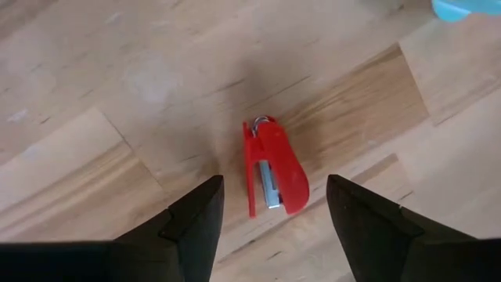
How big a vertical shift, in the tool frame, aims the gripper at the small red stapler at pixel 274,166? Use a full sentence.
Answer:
Looking through the wrist camera, the vertical separation between the gripper's forward line and the small red stapler at pixel 274,166 is 1.4cm up.
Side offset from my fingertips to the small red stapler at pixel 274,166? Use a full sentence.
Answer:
Measured left/right from the fingertips, the small red stapler at pixel 274,166 sits 0.3cm to the left.
